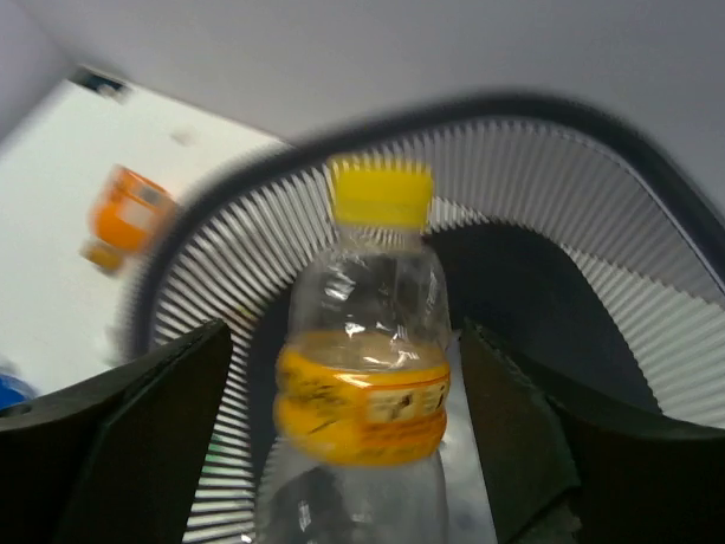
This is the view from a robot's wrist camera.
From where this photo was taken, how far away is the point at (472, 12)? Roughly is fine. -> 33 cm
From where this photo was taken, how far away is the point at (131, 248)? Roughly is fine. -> 56 cm
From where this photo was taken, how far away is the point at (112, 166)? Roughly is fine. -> 66 cm
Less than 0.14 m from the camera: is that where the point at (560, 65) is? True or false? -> false
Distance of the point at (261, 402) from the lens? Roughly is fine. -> 28 cm
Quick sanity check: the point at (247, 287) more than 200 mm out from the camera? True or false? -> true
